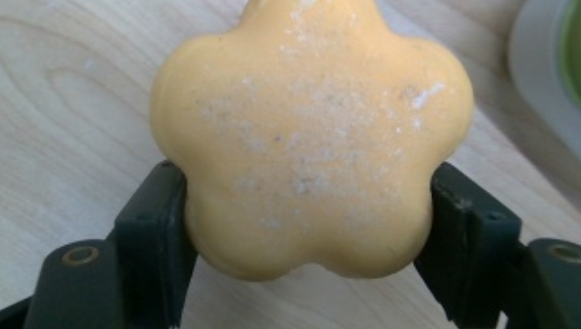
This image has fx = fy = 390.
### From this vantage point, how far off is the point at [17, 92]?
0.116 m

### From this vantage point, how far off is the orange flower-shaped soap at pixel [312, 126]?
0.071 m

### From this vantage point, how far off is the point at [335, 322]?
0.142 m

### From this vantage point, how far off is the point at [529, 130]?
0.139 m

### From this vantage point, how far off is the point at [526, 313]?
0.068 m

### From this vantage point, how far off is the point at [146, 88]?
0.121 m

